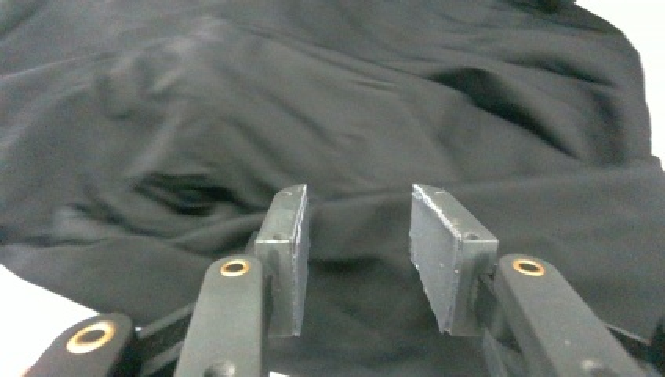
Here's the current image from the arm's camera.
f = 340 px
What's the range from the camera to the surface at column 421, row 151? 6.7in.
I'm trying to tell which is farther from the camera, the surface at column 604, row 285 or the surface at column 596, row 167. The surface at column 596, row 167.
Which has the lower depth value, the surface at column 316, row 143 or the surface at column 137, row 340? The surface at column 137, row 340.
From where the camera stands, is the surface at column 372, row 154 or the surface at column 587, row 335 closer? The surface at column 587, row 335.
